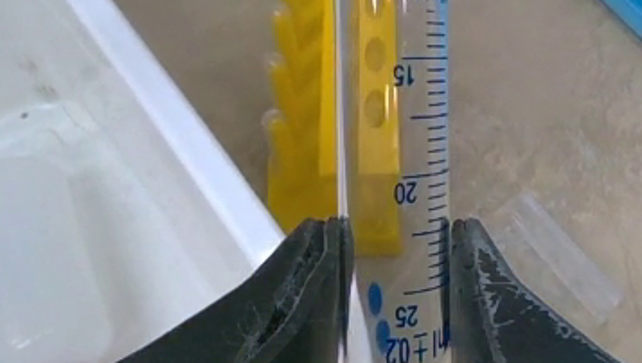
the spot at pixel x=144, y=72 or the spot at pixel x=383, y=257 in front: the spot at pixel x=383, y=257
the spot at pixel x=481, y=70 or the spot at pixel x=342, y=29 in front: the spot at pixel x=342, y=29
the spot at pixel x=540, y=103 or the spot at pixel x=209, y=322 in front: the spot at pixel x=209, y=322
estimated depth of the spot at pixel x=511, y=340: 8.7 centimetres
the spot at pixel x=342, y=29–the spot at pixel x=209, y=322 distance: 5.7 centimetres
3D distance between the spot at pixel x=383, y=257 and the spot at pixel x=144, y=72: 16.9 centimetres
